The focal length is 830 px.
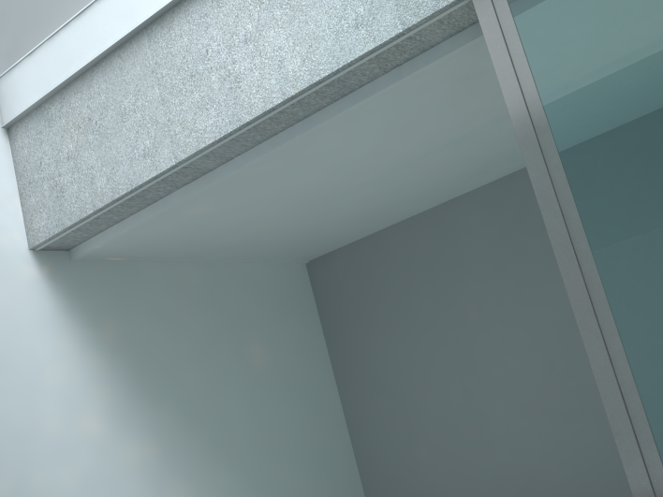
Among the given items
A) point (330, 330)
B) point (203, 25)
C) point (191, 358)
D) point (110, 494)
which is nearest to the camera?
point (203, 25)

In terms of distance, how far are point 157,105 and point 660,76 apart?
201cm

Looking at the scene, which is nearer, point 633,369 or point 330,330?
point 633,369

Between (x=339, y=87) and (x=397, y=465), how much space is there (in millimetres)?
2813

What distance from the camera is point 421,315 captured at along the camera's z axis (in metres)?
4.97

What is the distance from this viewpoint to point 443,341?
16.0 ft

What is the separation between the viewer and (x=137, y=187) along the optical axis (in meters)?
3.49

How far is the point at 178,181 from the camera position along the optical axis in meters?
3.54

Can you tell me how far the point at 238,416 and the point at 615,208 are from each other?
285 centimetres

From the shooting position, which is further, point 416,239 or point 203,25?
point 416,239

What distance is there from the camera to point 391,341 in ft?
16.7

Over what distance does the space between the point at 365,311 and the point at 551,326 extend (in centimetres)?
123

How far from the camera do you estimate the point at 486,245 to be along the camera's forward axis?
15.5 ft

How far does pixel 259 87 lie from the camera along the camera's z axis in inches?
121

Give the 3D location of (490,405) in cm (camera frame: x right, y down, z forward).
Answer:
(90, 89, 468)

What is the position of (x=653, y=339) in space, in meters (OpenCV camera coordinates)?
(0.87, 0.25, 2.22)

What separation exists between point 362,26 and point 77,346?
83.6 inches

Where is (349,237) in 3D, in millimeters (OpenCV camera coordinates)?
(114, -70, 5139)

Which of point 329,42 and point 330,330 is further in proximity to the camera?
point 330,330

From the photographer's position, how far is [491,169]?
4452 millimetres

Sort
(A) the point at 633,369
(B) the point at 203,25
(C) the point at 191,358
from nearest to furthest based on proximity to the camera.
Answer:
(A) the point at 633,369 → (B) the point at 203,25 → (C) the point at 191,358

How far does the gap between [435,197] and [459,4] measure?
85.6 inches

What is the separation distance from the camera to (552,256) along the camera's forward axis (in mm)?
4470
